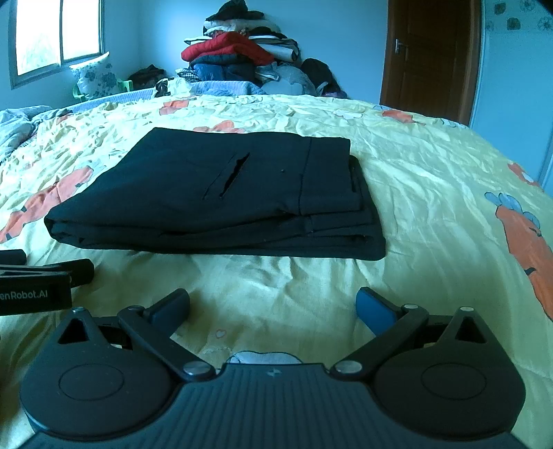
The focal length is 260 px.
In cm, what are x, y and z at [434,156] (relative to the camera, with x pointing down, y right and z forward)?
(-11.4, 24.1, 32.6)

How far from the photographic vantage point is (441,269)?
158 millimetres

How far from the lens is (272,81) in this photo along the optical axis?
1.708 m

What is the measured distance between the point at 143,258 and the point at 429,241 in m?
0.220

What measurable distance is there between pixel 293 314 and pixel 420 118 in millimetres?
615

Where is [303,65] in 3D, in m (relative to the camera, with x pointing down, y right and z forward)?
(-1.464, 0.238, 1.907)

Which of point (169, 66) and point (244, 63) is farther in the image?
point (169, 66)

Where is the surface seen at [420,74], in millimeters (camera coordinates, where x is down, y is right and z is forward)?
(-1401, 1280, 1703)

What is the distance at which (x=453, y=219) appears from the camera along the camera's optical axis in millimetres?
203

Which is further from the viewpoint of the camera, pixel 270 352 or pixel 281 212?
pixel 281 212

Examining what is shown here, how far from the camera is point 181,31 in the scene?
75.03 inches

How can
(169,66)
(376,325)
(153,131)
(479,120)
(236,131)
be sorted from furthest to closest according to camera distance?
(169,66), (479,120), (236,131), (153,131), (376,325)

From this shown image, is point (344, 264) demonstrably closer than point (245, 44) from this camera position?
Yes

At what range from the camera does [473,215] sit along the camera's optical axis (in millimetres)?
207

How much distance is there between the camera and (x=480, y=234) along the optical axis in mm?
185

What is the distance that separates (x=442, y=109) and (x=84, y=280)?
2640 millimetres

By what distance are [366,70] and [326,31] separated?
1.681 feet

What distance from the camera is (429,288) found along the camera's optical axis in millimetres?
146

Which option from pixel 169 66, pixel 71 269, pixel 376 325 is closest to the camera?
pixel 376 325

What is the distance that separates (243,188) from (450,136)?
0.469 meters

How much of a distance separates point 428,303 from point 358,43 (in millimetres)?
2433

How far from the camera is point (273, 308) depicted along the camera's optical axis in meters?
0.139

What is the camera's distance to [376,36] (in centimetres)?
165.4
